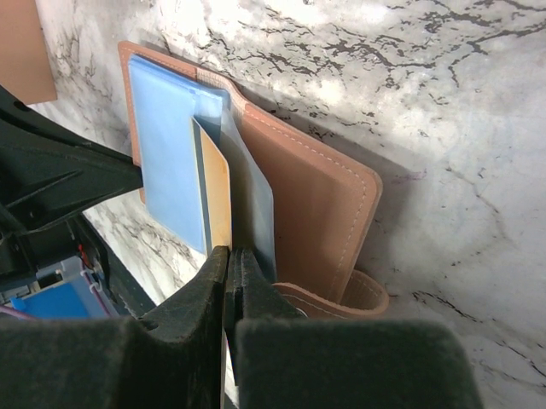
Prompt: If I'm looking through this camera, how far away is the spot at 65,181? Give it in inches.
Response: 8.4 in

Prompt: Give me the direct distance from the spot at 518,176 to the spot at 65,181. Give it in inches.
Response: 8.7 in

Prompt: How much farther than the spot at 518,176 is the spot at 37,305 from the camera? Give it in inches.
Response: 25.5 in

